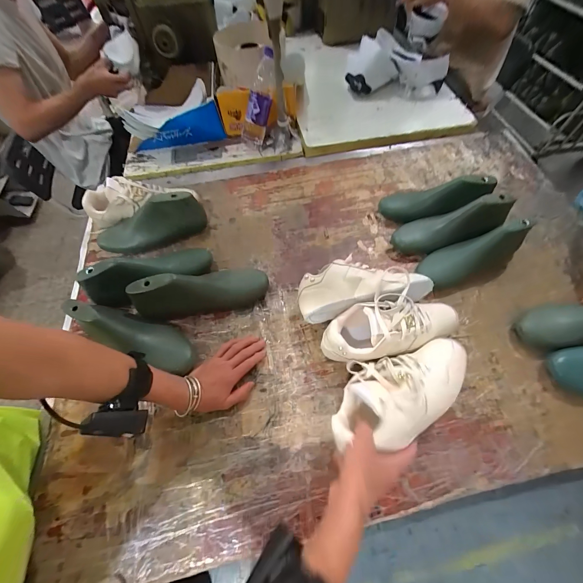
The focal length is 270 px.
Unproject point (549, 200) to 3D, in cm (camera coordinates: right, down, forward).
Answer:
(64.4, -22.6, 67.3)

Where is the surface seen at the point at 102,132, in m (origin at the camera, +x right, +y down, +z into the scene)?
(-0.718, -0.604, 1.023)

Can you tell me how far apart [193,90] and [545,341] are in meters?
1.116

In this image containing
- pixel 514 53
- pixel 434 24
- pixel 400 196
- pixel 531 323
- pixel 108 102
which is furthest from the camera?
pixel 108 102

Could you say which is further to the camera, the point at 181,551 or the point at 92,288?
the point at 92,288

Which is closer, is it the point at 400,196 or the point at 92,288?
the point at 92,288

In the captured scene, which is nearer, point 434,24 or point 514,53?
point 434,24

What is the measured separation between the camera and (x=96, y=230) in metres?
0.654

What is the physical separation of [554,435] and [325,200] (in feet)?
2.079

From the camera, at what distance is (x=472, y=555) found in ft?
1.309

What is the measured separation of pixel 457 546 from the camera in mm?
405

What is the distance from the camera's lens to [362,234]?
2.121 ft

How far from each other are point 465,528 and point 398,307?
0.350 m

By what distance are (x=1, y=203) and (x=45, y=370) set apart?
205.5 cm

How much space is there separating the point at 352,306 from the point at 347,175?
43.7cm

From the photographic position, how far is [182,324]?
1.793 ft

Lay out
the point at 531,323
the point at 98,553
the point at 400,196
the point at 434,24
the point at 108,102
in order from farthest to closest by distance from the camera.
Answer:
1. the point at 108,102
2. the point at 434,24
3. the point at 400,196
4. the point at 531,323
5. the point at 98,553

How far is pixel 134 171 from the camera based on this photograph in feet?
2.601

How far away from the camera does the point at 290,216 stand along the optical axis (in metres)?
0.678

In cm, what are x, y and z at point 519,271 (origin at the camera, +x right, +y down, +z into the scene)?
(49.4, -4.3, 58.4)

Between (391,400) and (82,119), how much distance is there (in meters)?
1.333

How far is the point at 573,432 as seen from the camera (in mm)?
439

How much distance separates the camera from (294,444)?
44.6 centimetres
